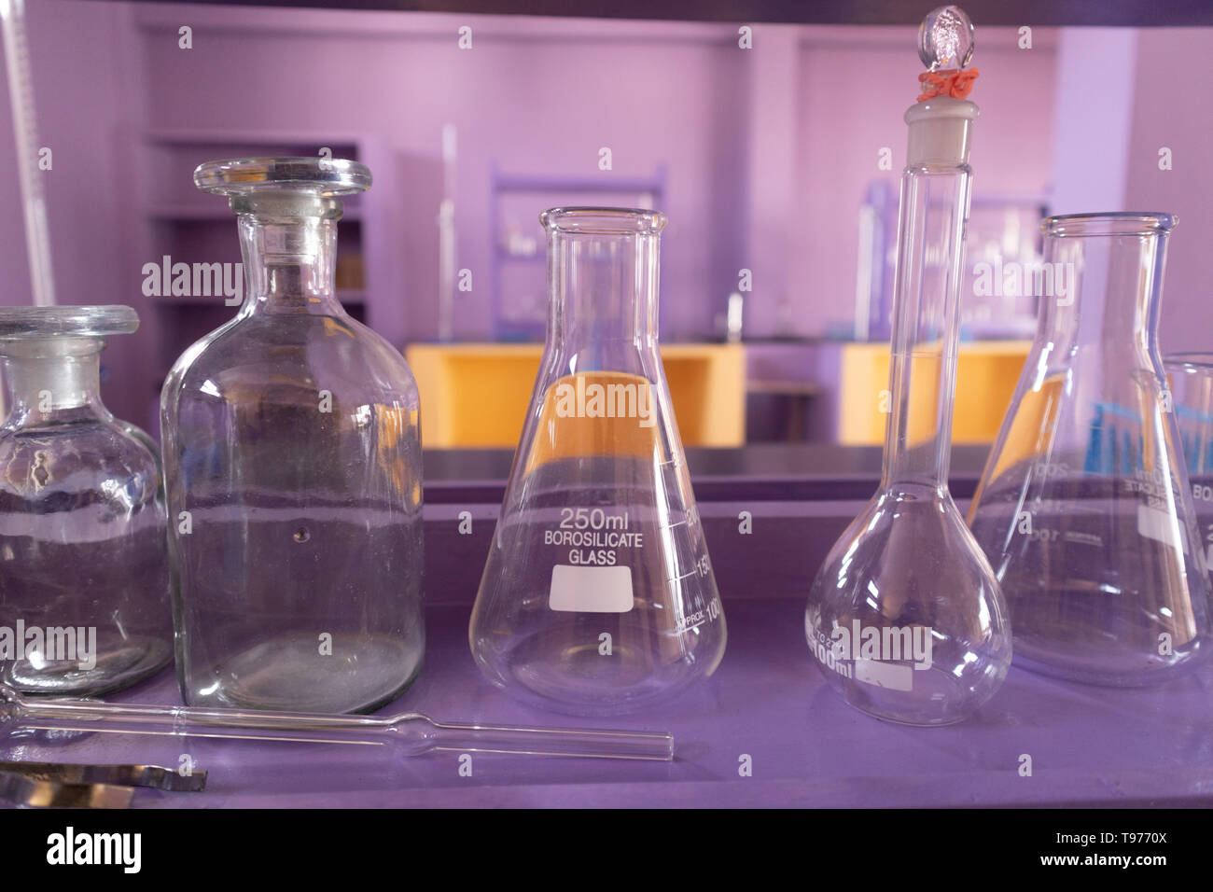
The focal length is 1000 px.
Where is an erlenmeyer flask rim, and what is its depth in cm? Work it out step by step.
Position in the image: (1108, 223)
Edges: (1041, 226), (1178, 221)
Span in pixels = sqrt((1178 - 1041)^2 + (226 - 221)^2) = 137 px
Physical span ≈ 3.9 cm
Depth = focal length * physical span / span in pixels = 1000 * 3.9 / 137 = 28.5 cm
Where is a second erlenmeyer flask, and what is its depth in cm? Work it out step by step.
Position in the image: (601, 495)
Edges: (593, 710), (605, 211)
Span in pixels = sqrt((605 - 593)^2 + (710 - 211)^2) = 499 px
Physical span ≈ 14.7 cm
Depth = focal length * physical span / span in pixels = 1000 * 14.7 / 499 = 29.5 cm
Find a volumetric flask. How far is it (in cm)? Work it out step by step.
Position in the image: (911, 527)
Edges: (901, 721), (950, 7)
Span in pixels = sqrt((950 - 901)^2 + (721 - 7)^2) = 716 px
Physical span ≈ 19.8 cm
Depth = focal length * physical span / span in pixels = 1000 * 19.8 / 716 = 27.7 cm
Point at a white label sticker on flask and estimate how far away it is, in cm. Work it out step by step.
Position in the image: (591, 589)
Edges: (550, 589), (631, 590)
Span in pixels = sqrt((631 - 550)^2 + (590 - 589)^2) = 81 px
Physical span ≈ 2.3 cm
Depth = focal length * physical span / span in pixels = 1000 * 2.3 / 81 = 28.4 cm
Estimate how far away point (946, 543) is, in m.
0.281
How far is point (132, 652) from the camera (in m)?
0.306
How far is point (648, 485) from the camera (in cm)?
29.9
